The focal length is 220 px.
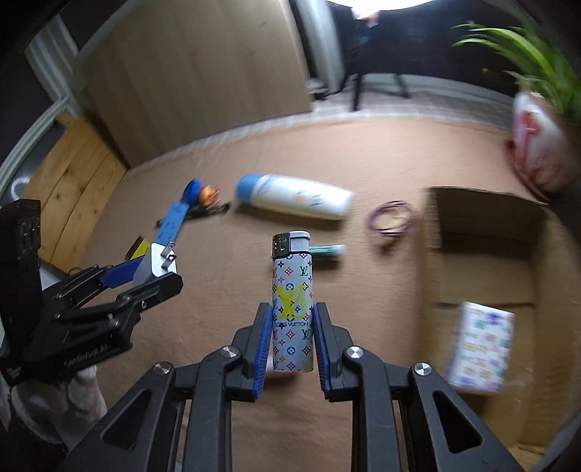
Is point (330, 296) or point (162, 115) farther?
point (162, 115)

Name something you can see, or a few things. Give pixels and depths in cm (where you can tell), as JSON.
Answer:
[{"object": "patterned packet", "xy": [479, 348]}, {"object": "box", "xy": [479, 218], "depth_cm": 16.1}]

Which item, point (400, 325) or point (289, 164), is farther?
point (289, 164)

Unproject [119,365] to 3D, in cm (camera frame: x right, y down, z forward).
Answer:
(-24.8, 16.8, 22.1)

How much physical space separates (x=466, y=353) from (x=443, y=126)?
1.181 feet

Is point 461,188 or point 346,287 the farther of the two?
point 346,287

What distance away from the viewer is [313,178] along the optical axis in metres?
0.28

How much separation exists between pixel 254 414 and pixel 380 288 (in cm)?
16.8

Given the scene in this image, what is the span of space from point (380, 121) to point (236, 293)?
0.35 m

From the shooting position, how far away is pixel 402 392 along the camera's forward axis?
0.06m

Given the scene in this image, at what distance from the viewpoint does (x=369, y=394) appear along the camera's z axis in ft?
0.18

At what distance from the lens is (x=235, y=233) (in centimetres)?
27.3

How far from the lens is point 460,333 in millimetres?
132

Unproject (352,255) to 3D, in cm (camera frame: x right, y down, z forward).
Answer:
(6.1, 0.7, 22.0)

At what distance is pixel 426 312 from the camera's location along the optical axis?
0.505 ft

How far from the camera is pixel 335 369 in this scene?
7.1cm

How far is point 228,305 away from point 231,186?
181 mm

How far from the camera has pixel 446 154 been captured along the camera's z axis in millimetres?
249
